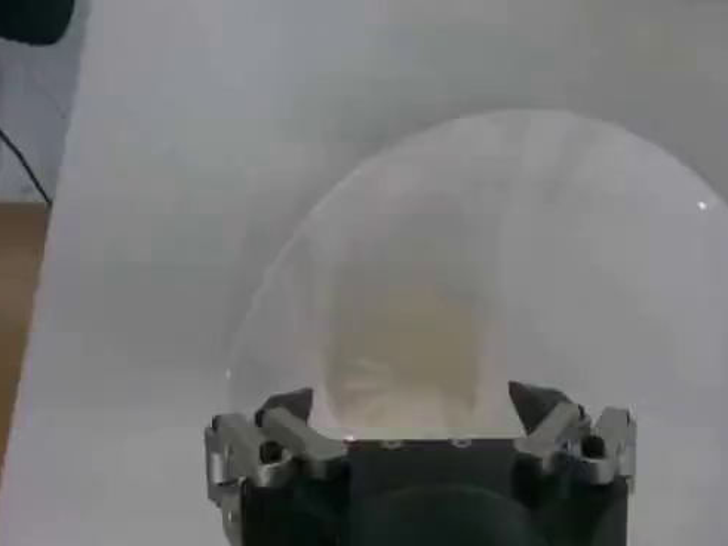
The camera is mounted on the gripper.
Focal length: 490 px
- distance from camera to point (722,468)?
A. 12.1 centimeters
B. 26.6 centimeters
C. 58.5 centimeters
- B.
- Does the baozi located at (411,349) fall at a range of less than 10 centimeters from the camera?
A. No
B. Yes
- A.
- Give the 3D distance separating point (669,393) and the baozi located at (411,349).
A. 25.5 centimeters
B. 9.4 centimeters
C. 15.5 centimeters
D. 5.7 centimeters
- C.
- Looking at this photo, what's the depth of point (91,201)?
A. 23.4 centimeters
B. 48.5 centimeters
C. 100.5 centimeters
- A.
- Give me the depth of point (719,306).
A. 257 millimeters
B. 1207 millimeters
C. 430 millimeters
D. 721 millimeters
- A.
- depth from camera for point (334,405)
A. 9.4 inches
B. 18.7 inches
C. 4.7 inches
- A.
